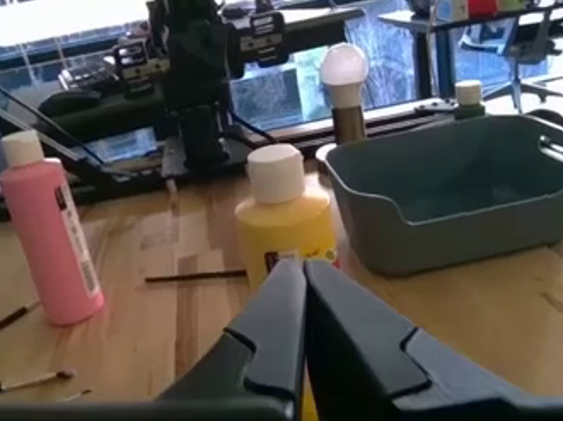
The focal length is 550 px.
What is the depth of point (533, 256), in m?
0.445
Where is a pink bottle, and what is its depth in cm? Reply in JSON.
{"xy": [36, 193], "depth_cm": 43.0}
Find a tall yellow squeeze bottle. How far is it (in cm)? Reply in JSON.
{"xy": [284, 219], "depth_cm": 26.8}
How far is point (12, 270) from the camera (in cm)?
59.1
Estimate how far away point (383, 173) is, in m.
0.545
